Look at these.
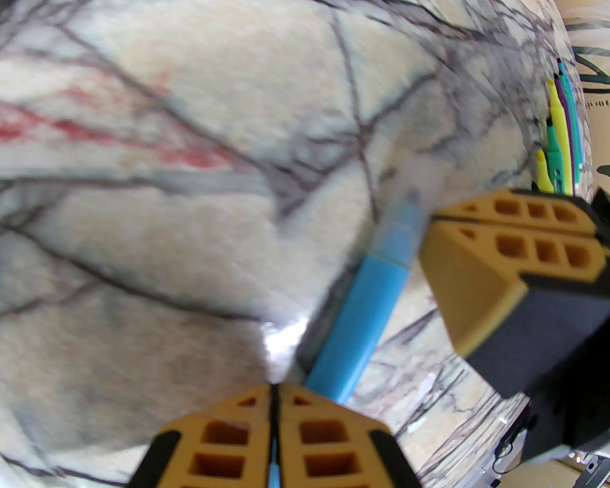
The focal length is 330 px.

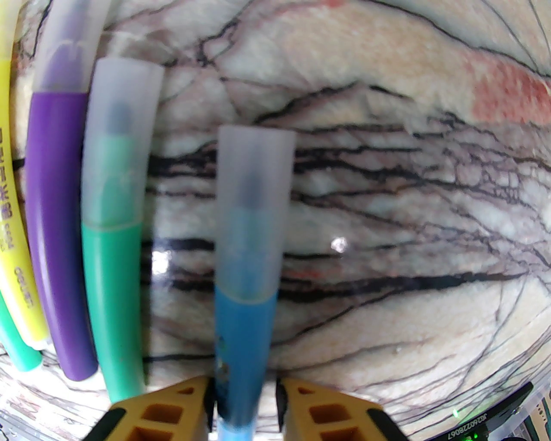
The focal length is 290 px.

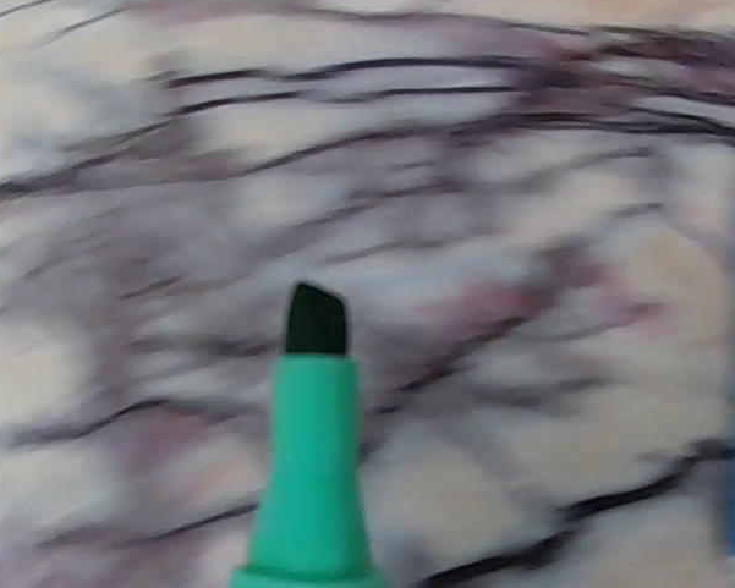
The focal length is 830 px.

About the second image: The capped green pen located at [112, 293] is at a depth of 6.4 cm.
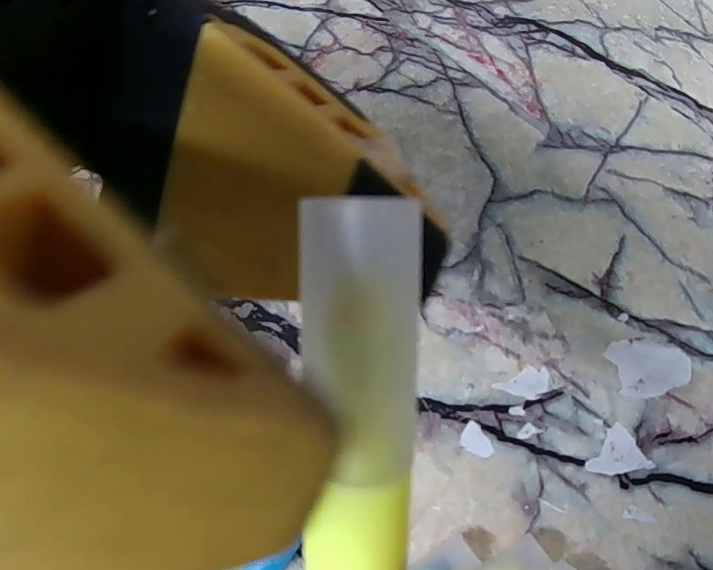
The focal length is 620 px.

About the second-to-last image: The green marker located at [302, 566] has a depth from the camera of 6.2 cm.
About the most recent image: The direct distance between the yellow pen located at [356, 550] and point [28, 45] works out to 9.7 cm.
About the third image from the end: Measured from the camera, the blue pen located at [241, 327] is 6.5 cm away.
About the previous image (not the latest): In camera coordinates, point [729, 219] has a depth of 21.3 cm.
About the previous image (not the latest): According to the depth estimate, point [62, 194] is 23.6 cm from the camera.
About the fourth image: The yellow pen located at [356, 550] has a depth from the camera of 7.5 cm.
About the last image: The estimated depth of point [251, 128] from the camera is 10.6 cm.
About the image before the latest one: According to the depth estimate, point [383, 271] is 21.5 cm from the camera.
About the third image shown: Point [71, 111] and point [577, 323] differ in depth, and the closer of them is point [577, 323].
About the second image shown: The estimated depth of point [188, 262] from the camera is 7.4 cm.
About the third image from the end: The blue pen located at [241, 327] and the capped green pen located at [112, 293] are 3.2 cm apart.
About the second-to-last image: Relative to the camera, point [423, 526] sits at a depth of 18.7 cm.
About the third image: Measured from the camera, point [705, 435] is 18.9 cm away.
